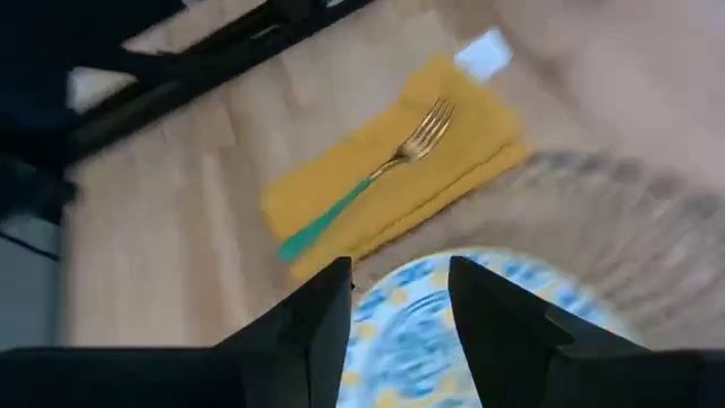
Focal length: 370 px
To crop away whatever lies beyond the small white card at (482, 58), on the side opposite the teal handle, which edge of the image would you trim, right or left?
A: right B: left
A

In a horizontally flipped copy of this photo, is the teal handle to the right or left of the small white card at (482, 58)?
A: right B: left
A

